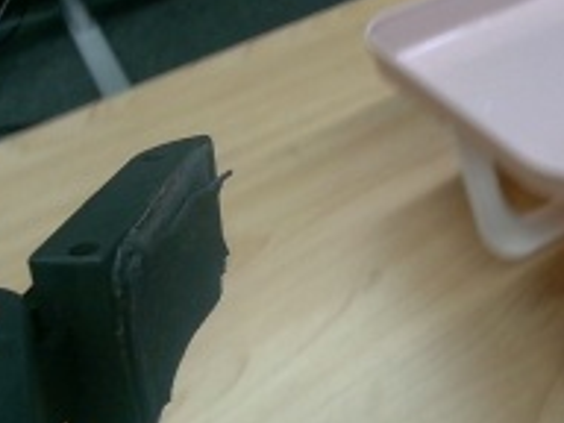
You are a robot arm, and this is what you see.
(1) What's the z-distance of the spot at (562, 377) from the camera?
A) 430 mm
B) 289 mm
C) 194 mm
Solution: B
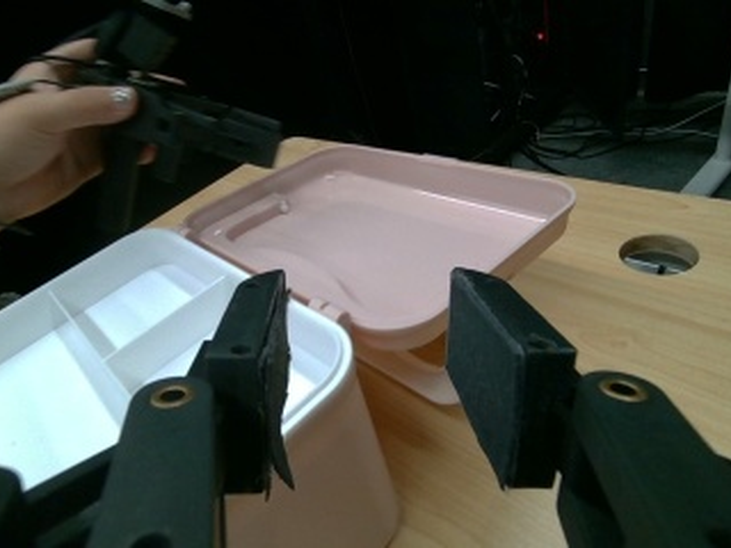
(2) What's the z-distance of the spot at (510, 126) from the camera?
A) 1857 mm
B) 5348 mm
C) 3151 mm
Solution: A
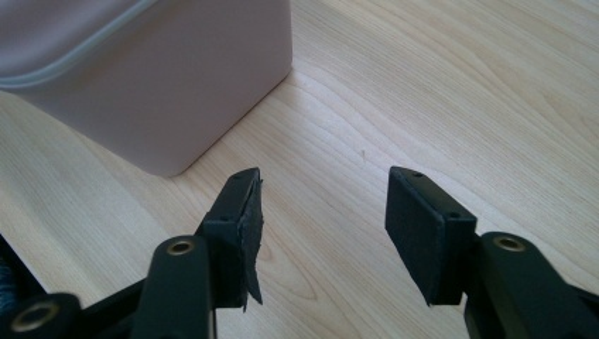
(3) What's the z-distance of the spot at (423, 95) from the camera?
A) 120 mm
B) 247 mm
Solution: B
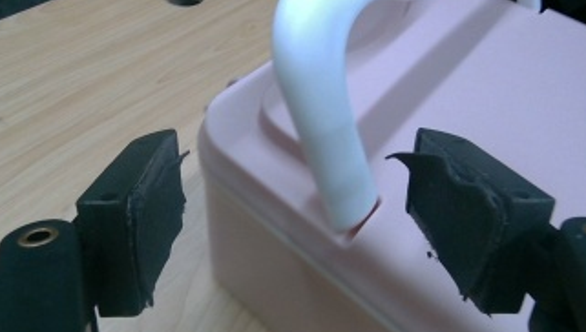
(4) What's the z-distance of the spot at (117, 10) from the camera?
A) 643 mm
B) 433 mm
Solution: B
